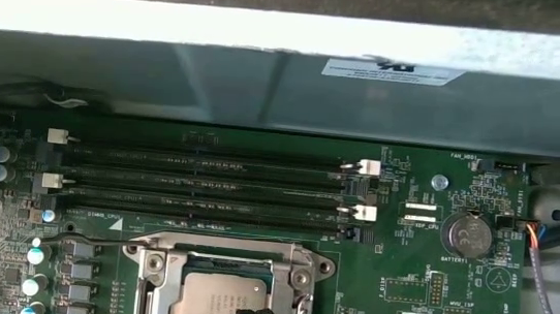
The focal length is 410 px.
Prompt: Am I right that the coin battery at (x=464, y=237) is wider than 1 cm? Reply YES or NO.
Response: YES

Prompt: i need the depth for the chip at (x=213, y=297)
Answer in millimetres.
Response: Its depth is about 189 mm.

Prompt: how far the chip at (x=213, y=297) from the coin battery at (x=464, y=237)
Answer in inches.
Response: That's roughly 4.8 in.

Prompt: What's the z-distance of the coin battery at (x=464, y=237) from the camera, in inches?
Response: The depth is 7.5 in.

